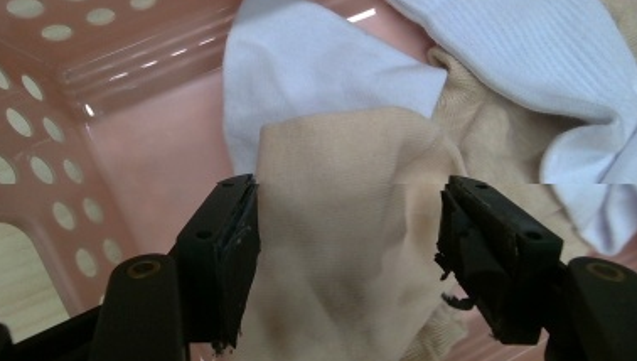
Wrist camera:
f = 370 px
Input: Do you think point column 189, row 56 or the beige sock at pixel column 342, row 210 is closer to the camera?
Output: the beige sock at pixel column 342, row 210
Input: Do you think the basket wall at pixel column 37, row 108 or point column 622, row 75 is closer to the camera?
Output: the basket wall at pixel column 37, row 108
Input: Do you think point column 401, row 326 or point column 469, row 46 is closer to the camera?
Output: point column 401, row 326
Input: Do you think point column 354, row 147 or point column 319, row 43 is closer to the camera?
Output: point column 354, row 147
